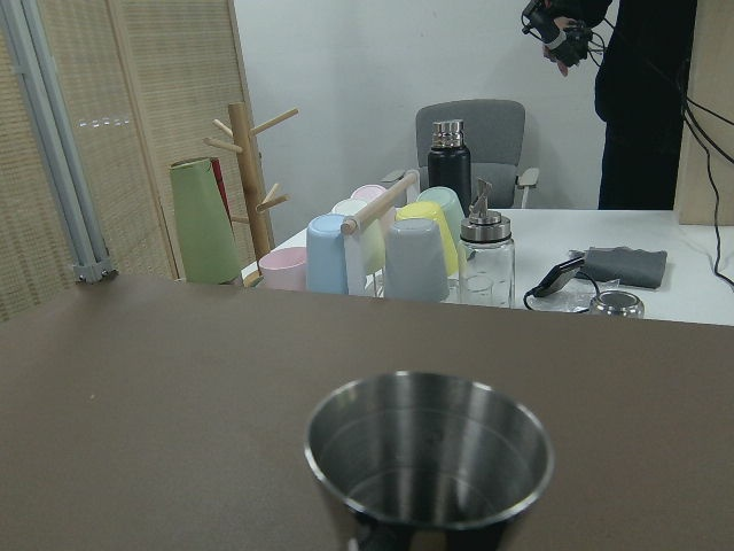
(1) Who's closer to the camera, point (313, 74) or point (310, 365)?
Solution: Point (310, 365).
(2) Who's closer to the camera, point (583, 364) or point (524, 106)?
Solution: Point (583, 364).
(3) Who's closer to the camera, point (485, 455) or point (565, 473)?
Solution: Point (485, 455).
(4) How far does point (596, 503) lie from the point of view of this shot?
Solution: ~28.4 cm.
